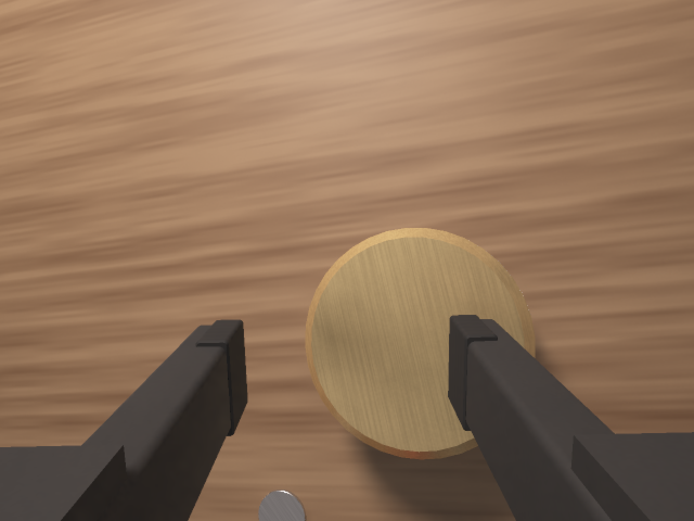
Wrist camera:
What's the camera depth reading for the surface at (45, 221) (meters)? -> Approx. 0.26 m
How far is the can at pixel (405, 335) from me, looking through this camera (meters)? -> Approx. 0.17 m
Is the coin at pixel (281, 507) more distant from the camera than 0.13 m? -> Yes
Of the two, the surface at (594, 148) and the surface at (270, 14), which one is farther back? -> The surface at (270, 14)
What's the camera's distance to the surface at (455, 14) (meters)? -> Approx. 0.21 m
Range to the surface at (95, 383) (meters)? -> Approx. 0.25 m
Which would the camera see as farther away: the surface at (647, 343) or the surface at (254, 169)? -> The surface at (254, 169)
